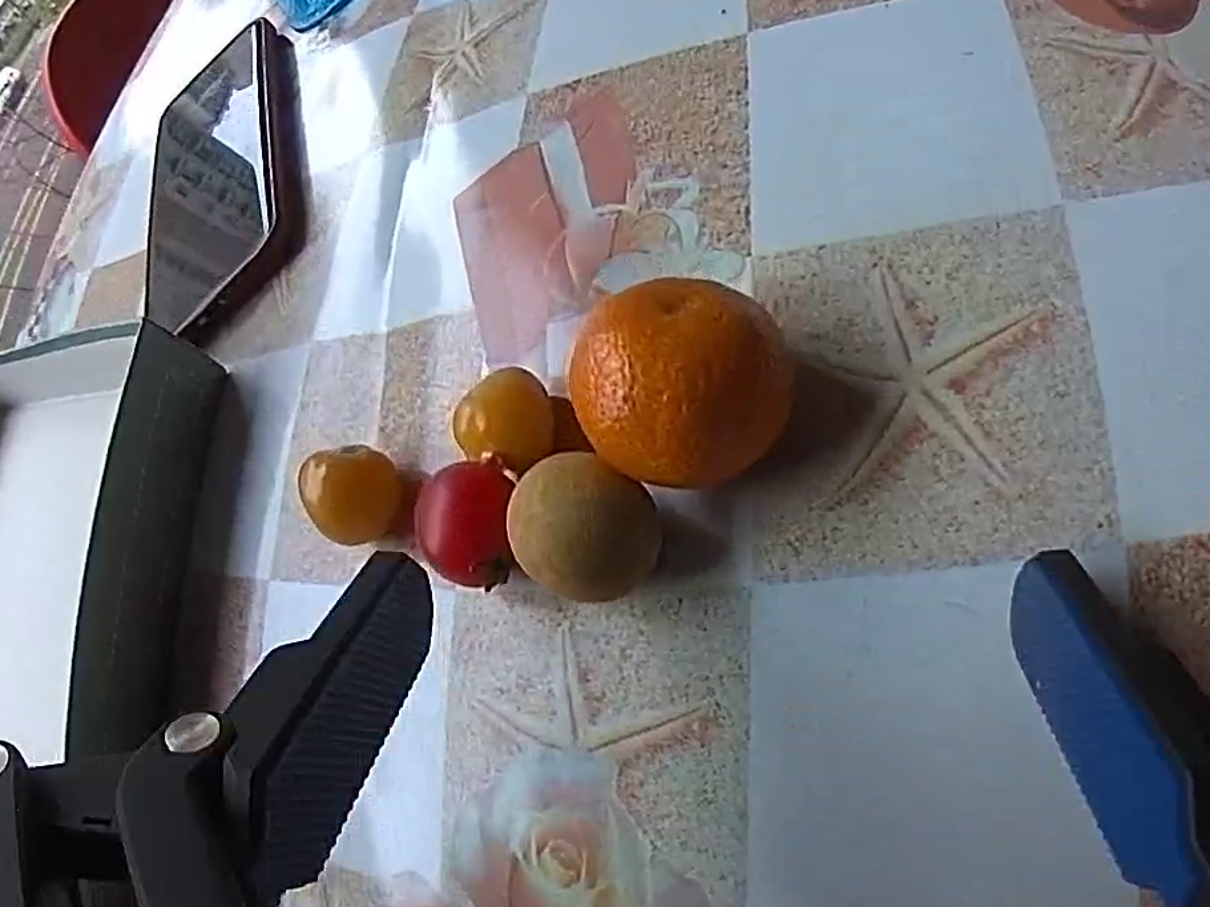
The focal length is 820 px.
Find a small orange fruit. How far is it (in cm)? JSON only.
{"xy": [682, 379], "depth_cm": 12.5}
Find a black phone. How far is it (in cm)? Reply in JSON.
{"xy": [224, 206], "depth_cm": 24.6}
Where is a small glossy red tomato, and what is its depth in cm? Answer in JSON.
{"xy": [460, 512], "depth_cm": 14.3}
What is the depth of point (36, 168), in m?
2.676
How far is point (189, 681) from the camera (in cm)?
17.5
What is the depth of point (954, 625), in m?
0.122
